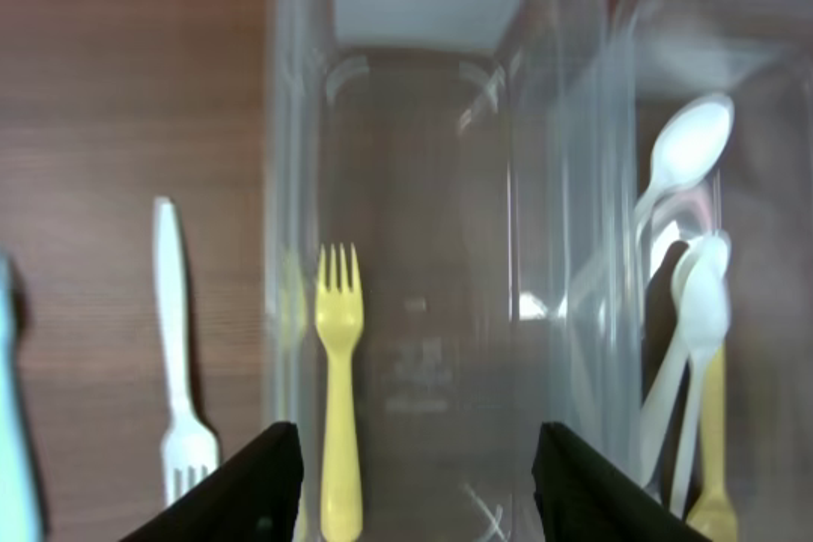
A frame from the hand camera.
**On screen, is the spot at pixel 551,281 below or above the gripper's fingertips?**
Above

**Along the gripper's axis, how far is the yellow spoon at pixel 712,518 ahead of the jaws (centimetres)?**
12.4 centimetres

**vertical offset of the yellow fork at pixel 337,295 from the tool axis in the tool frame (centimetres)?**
5.7 centimetres down

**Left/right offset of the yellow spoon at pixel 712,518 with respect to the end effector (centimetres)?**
17.3 centimetres to the right

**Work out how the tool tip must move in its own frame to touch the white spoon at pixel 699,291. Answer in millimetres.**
163 millimetres to the right, 64 millimetres down and 182 millimetres forward

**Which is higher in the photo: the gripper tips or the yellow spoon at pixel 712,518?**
The gripper tips

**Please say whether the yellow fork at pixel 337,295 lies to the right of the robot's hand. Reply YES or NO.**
NO

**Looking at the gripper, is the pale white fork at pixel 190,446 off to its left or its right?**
Left

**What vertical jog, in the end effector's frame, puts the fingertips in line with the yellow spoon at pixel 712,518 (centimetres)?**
18.7 centimetres down

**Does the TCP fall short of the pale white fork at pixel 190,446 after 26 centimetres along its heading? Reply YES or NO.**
NO

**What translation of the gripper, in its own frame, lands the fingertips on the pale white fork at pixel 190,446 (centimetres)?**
12.4 centimetres to the left, 12.5 centimetres down and 12.0 centimetres forward

